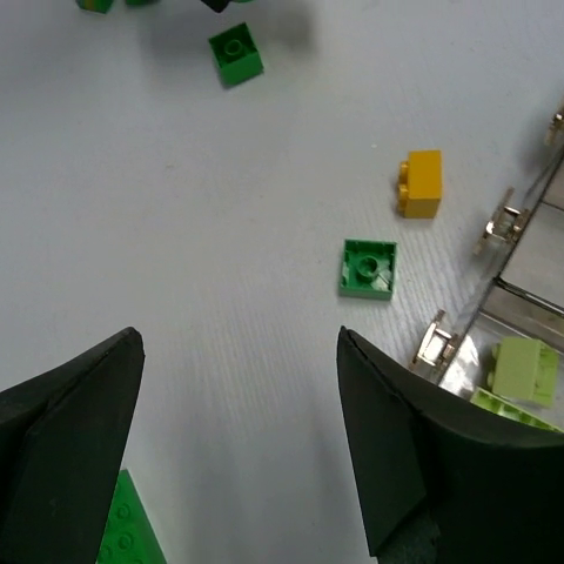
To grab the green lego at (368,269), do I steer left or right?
right
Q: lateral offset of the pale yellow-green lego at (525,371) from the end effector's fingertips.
right: 14.1cm
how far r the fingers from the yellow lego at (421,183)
17.9cm
